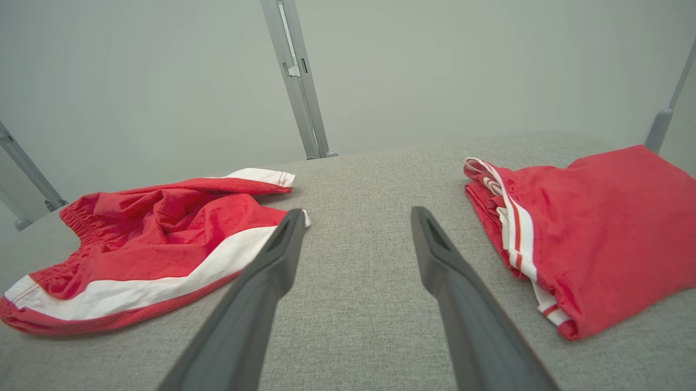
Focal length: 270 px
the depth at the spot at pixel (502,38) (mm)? 638 millimetres
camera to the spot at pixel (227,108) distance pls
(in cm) 75.4 centimetres
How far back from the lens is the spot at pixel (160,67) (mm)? 700 millimetres
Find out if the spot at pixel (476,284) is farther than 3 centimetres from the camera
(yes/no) Yes
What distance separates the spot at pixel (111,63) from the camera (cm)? 70.2 centimetres
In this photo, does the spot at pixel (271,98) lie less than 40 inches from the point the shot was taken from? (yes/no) Yes
